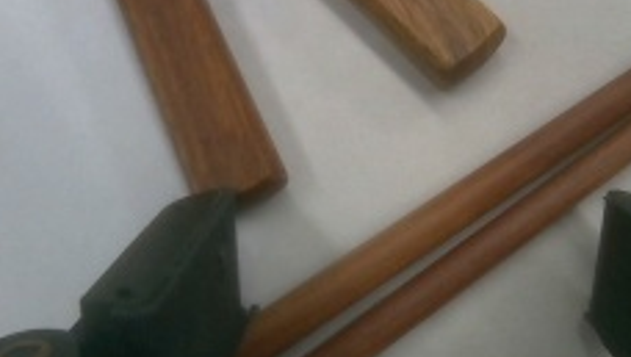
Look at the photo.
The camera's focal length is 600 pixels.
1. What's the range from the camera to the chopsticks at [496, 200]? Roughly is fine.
0.11 metres
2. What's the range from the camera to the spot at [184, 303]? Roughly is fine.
0.07 metres
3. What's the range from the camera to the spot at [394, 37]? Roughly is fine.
0.11 metres
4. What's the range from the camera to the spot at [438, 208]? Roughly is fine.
0.11 metres
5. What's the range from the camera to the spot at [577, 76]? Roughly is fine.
0.11 metres
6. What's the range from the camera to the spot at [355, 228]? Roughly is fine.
0.11 metres
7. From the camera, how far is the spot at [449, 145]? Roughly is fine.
0.11 metres
